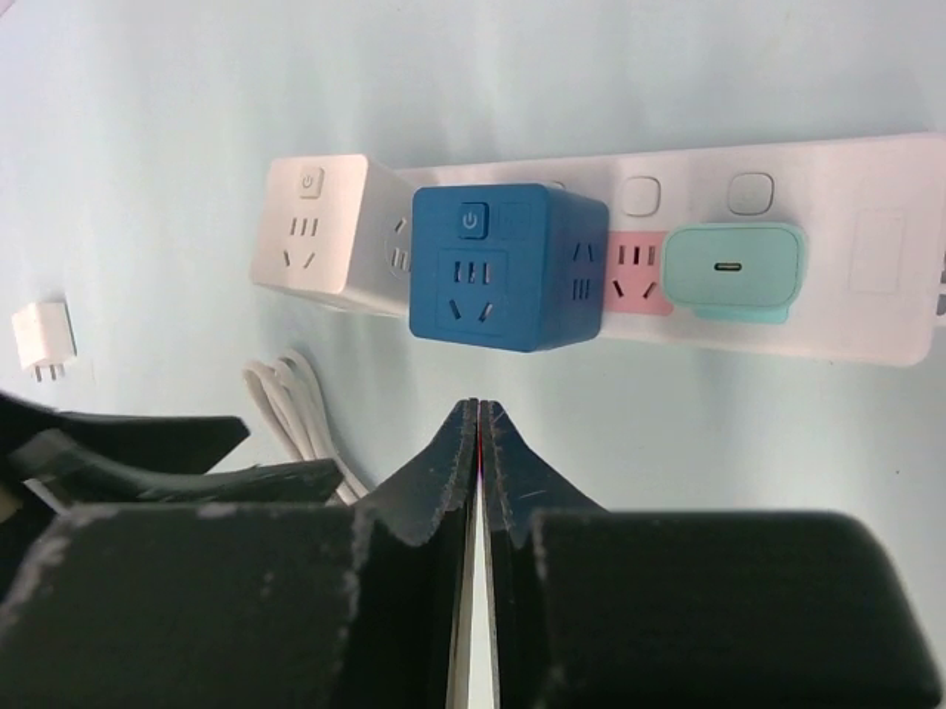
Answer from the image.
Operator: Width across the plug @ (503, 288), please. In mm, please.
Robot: 85 millimeters
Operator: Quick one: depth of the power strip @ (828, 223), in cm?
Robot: 24.0 centimeters
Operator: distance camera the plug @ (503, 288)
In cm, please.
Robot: 22.8 centimeters
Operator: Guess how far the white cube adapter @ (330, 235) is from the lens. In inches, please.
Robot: 10.0 inches
